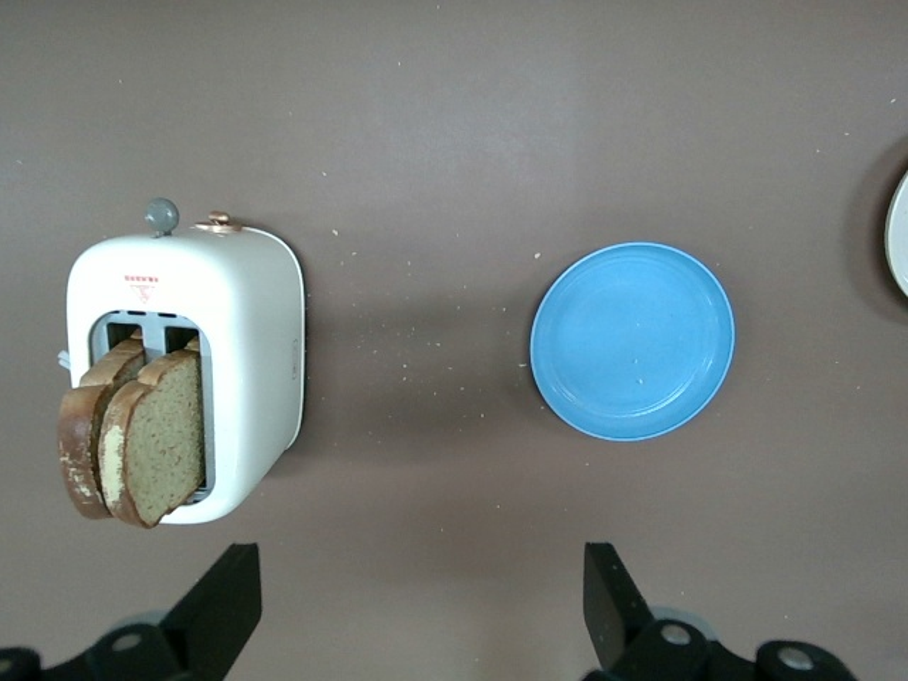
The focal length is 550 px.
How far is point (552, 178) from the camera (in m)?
0.518
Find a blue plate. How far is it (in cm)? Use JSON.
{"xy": [633, 342], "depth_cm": 54.9}
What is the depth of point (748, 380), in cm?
56.5
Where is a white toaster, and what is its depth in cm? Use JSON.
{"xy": [240, 356], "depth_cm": 40.3}
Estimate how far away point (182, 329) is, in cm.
40.9
